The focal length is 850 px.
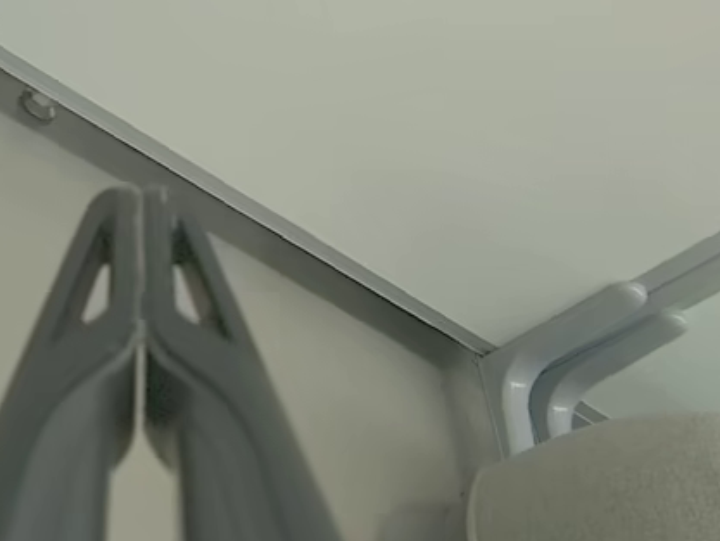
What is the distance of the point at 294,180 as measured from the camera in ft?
2.641

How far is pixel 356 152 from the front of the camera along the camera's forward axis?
0.786 m

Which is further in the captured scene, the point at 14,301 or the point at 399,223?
the point at 399,223

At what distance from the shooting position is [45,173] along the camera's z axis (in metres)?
0.738

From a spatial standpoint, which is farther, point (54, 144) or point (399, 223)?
point (399, 223)

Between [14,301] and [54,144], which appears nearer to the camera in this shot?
[14,301]

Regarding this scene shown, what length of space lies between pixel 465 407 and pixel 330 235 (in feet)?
1.011

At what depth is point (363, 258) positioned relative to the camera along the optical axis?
891 mm

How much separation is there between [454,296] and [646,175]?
0.218m

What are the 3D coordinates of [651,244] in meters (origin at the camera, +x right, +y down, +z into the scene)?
(0.269, -0.029, 0.909)

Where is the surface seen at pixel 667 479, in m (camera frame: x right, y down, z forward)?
(0.199, 0.138, 0.661)

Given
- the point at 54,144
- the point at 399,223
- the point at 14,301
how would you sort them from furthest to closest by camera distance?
the point at 399,223 → the point at 54,144 → the point at 14,301

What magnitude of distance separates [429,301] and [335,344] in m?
0.108

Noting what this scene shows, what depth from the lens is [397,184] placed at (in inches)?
32.29

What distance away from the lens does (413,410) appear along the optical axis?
0.981 meters

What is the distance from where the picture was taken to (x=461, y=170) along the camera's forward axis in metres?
0.814

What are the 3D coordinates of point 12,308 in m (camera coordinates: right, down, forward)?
(-0.271, 0.034, 0.637)

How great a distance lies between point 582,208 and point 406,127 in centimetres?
19.5

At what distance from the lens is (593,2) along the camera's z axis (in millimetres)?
696

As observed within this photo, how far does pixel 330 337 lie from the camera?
0.934 meters

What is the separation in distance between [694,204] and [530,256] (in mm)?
147

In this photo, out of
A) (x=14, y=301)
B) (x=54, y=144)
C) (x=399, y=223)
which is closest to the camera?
(x=14, y=301)

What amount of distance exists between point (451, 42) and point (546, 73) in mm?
85
